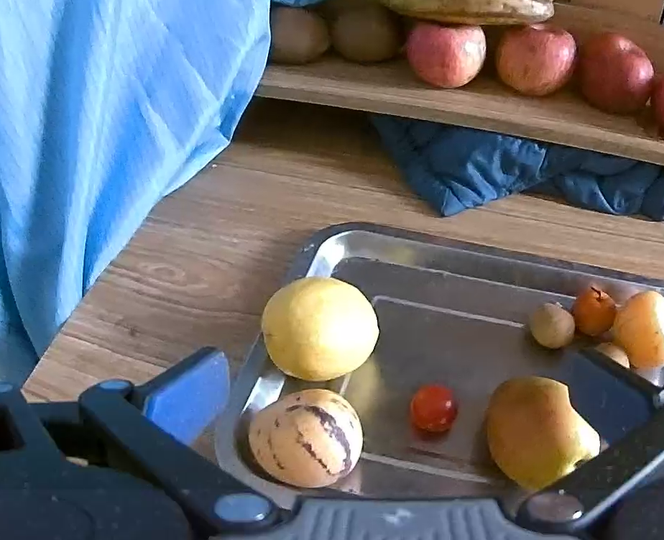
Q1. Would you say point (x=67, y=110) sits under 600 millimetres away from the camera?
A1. yes

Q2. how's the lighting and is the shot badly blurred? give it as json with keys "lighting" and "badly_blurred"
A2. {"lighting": "bright enough to see clearly", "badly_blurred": false}

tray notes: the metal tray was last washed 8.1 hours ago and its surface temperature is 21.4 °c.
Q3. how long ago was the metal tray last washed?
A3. it was last washed 8.1 hours ago.

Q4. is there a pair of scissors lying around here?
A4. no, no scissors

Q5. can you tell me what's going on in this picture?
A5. a gripper is reaching over a metal tray of assorted fruit on a wooden surface, with more fruit on a shelf behind and blue fabric hanging on the left.

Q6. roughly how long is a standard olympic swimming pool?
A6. 50 metres

